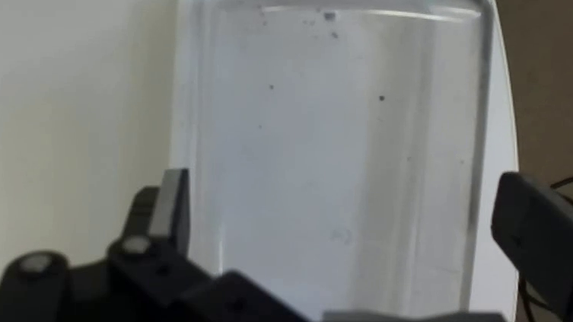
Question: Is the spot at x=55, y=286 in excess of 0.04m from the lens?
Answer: Yep.

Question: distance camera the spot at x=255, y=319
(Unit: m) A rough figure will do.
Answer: 0.09m.

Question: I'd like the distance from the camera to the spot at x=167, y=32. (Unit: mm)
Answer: 221mm.

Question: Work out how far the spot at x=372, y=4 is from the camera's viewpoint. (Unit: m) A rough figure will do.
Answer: 0.22m.

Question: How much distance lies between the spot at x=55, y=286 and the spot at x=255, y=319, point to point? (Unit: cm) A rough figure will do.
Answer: 4cm.

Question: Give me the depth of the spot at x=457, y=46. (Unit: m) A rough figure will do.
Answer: 0.23m.

